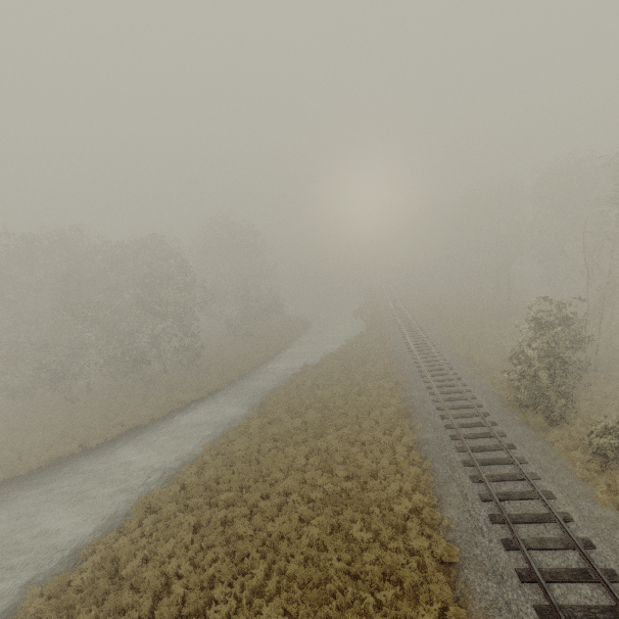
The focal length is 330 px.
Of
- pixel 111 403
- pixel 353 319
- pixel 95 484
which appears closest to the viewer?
pixel 95 484

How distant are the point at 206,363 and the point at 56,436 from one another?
14.6 metres

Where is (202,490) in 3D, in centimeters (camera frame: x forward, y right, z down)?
(1528, -496, 848)

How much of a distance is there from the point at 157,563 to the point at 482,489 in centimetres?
1214

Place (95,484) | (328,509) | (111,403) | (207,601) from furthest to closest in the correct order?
(111,403), (95,484), (328,509), (207,601)

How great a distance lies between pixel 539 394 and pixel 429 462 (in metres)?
6.83

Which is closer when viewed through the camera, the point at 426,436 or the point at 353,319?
the point at 426,436

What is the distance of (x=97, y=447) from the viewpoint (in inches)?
883

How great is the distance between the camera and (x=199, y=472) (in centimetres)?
1721

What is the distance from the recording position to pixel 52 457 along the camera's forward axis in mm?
21578

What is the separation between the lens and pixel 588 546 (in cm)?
948

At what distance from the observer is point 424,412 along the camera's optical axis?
18.9 m

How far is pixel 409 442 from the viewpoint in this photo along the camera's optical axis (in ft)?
53.8

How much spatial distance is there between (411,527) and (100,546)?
477 inches

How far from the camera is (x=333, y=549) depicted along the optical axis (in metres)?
11.2

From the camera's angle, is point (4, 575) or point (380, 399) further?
point (380, 399)

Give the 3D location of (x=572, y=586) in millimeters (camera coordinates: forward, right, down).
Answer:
(8581, 7036, 7426)

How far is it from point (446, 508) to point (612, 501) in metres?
5.80

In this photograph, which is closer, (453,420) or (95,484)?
(453,420)

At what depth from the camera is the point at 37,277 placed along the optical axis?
29.3 metres

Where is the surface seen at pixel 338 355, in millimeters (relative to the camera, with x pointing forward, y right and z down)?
(32526, 2936, 4695)
